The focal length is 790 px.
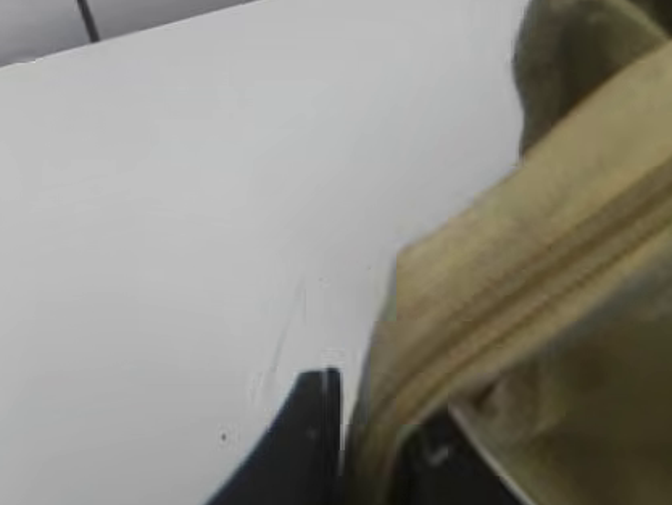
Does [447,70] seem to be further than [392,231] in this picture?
Yes

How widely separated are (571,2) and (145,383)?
0.734 ft

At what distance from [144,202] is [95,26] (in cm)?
14.8

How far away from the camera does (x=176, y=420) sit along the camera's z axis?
291 millimetres

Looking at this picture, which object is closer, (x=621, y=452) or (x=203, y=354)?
(x=621, y=452)

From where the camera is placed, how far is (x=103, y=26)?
45.1 centimetres

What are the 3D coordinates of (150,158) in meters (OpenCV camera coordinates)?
(-0.088, -0.044, 0.375)

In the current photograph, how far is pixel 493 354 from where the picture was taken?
9.1 cm

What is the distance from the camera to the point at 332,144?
14.72 inches

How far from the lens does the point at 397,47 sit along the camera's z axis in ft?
1.37

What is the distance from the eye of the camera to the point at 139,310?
322 millimetres

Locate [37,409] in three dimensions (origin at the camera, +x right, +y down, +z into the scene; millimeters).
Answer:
(-110, 57, 298)

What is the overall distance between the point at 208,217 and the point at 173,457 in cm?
11.1

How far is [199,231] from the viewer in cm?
34.6

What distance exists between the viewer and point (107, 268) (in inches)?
13.25

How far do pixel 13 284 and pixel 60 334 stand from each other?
0.119ft

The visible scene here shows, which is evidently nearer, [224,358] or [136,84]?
[224,358]

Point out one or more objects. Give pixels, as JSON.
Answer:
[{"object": "zipper", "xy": [637, 221]}]
